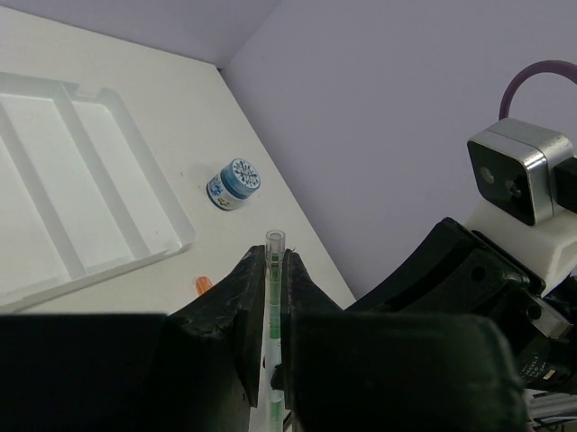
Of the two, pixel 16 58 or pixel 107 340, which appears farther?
pixel 16 58

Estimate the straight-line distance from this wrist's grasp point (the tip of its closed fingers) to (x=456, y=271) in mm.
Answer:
90

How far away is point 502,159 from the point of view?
0.521 feet

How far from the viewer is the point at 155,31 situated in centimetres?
67.7

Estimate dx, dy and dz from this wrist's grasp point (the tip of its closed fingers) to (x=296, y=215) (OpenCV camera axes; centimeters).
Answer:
(2.3, -2.5, 63.6)

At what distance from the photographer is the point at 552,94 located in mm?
586

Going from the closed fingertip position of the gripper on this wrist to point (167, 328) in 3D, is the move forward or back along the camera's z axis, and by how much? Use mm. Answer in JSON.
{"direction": "back", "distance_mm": 111}

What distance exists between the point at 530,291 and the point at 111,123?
55.0 cm

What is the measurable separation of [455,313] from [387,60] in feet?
2.181

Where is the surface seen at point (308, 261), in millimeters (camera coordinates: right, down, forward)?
(41, 87, 729)

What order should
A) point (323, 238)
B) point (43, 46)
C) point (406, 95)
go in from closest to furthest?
point (43, 46) → point (406, 95) → point (323, 238)

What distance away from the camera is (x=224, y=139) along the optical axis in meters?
0.728

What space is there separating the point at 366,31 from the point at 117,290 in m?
0.661

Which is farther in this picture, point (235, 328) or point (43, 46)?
point (43, 46)

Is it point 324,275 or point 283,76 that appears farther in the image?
point 283,76

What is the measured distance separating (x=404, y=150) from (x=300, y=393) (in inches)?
29.27

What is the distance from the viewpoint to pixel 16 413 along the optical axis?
0.029 m

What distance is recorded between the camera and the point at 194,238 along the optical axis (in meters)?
0.489

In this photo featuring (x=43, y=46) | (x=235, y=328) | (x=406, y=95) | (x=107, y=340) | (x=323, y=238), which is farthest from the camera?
(x=323, y=238)

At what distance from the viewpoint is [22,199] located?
378 millimetres

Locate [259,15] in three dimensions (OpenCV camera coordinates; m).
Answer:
(-0.066, -0.460, 0.792)

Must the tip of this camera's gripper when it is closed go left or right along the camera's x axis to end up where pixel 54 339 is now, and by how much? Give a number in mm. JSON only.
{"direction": "left", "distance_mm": 16}

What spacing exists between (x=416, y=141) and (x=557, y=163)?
0.590 meters

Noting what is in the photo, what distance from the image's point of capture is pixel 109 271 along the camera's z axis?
1.256ft

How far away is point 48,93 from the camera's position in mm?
458

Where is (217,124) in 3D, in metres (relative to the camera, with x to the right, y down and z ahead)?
(-0.148, -0.198, 0.739)

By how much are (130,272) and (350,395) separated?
449mm
